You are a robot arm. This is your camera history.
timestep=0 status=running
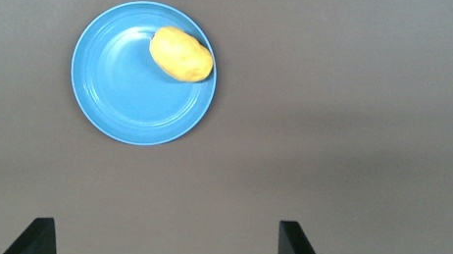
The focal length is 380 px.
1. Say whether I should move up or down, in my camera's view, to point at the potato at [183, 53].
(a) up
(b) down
a
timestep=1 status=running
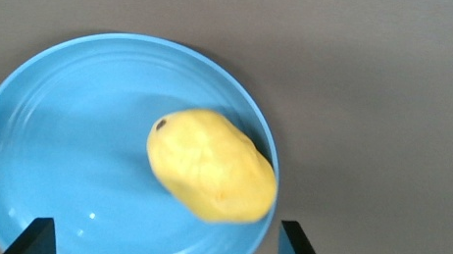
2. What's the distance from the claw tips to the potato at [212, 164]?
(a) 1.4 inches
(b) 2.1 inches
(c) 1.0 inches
b
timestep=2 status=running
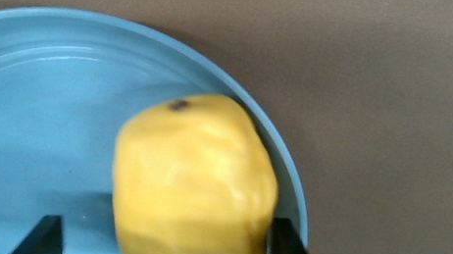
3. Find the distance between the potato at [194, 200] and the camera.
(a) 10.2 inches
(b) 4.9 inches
b
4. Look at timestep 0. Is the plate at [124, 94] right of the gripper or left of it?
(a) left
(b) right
a
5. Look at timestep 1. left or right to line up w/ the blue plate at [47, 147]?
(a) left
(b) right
a
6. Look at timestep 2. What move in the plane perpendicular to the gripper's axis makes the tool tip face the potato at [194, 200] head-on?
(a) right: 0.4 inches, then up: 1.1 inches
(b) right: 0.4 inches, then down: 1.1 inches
a
